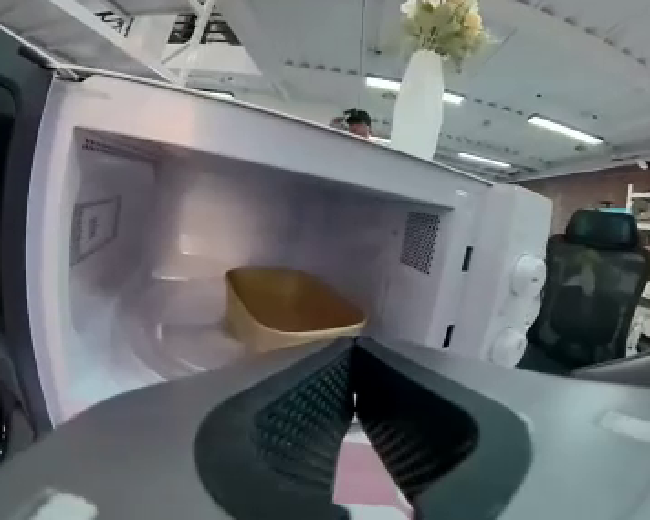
The camera sees the tan container seen at <291, 307> at a depth of 36.4 cm.
The camera is separated from point <484, 358> by 23.9 cm.
In this photo, of point <435, 281> and point <539, 342>, the one closer to the camera is point <435, 281>.
The distance from the camera to point <291, 104> is 423.2 cm.
The distance of point <539, 342> from the tan container seen at <291, 307> is about 135.4 cm.
For point <501, 115> versus point <165, 316>, closer to the camera is point <165, 316>.
By my estimate, point <130, 192> is 30.3 cm from the camera.
